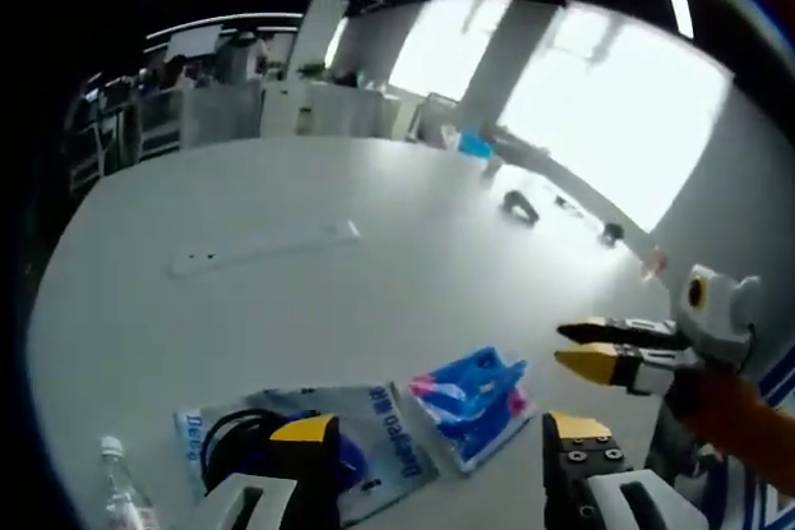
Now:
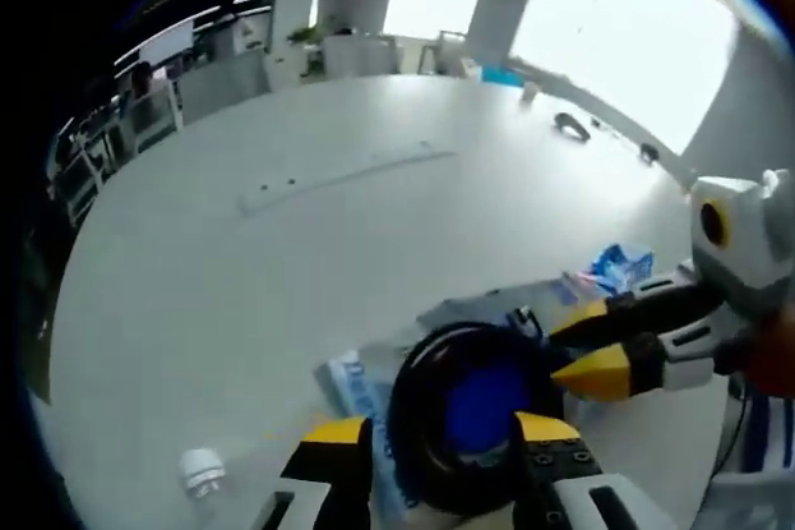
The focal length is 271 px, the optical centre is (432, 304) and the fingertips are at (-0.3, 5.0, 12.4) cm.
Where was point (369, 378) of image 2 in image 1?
[203, 429]
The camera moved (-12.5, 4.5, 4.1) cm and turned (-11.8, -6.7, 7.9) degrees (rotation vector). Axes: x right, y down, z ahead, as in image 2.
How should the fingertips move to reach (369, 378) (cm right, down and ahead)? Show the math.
Match in image 1: (203, 429)
Lens distortion: too large to triangulate
Depth by eye ≈ 14.7 cm
Right of the camera ≈ -3.6 cm
Down from the camera ≈ 4.2 cm
Offset = (right, down, depth) − fingertips = (-3.6, 4.2, 14.7) − (-0.3, 5.0, 12.4) = (-3.3, -0.8, 2.3) cm
Would closing now pinch that exact spot? no
